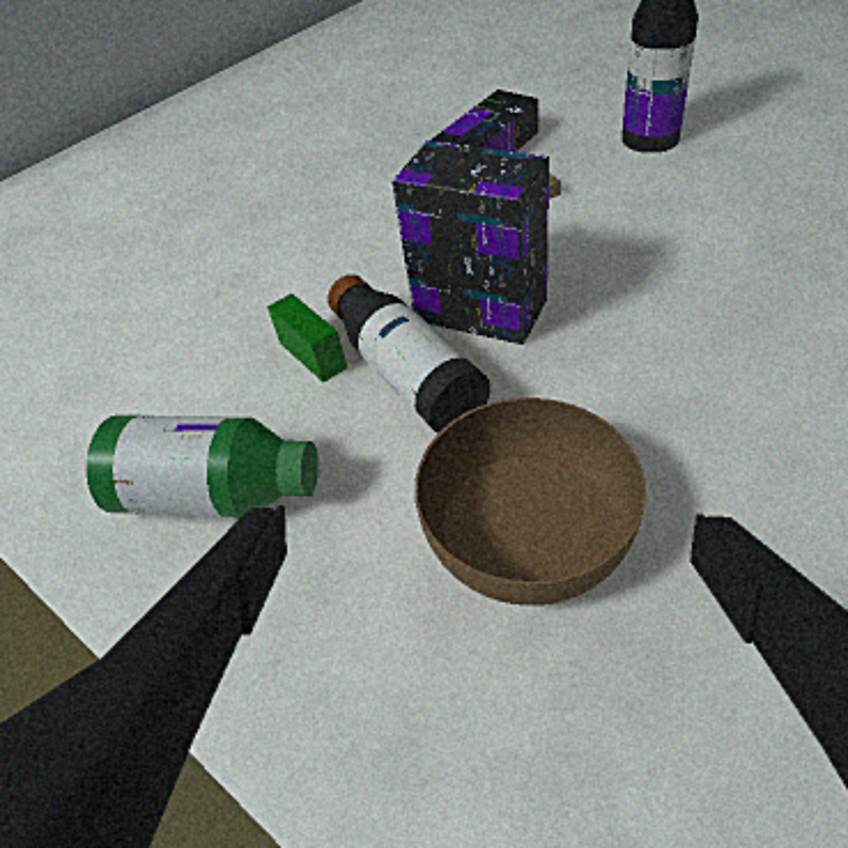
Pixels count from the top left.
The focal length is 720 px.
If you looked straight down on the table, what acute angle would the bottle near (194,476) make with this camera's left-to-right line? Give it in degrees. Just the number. 7
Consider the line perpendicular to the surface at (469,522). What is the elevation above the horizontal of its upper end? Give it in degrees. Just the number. 90
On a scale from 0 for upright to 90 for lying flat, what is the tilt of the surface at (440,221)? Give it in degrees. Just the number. 0
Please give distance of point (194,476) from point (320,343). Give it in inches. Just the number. 5
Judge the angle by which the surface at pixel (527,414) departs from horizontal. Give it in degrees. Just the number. 85
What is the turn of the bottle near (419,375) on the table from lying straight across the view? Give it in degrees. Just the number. 56
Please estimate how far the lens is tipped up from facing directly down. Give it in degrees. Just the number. 42
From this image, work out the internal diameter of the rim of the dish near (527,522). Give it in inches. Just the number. 4
